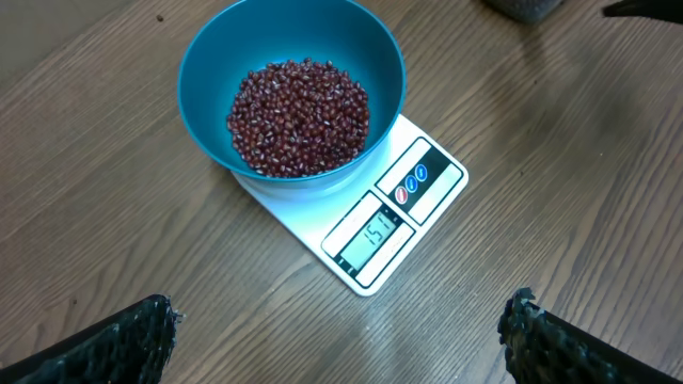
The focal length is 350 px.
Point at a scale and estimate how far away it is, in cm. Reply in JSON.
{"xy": [361, 218], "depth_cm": 30.3}
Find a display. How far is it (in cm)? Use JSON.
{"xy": [368, 240], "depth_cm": 29.9}
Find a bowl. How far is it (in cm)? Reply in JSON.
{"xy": [267, 31], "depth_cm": 29.8}
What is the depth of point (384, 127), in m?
0.27
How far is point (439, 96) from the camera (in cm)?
36.7
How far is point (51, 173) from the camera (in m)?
0.34
